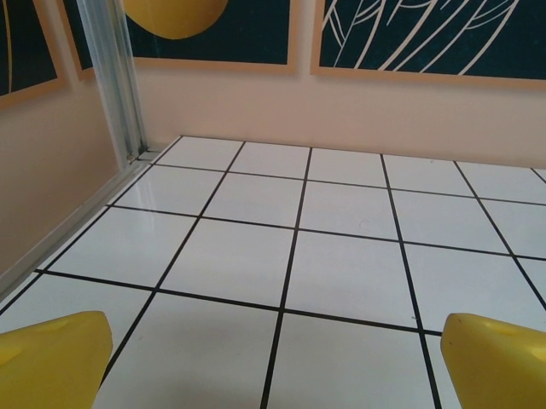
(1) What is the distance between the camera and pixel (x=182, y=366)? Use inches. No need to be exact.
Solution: 8 in.
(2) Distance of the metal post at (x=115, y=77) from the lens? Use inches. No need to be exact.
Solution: 18 in.
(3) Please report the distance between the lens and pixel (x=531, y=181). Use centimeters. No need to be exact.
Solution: 42 cm.
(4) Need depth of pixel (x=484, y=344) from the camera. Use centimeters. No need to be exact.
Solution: 8 cm.
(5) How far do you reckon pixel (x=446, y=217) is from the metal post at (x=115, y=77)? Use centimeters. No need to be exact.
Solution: 45 cm.
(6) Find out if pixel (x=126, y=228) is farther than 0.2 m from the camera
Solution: Yes.
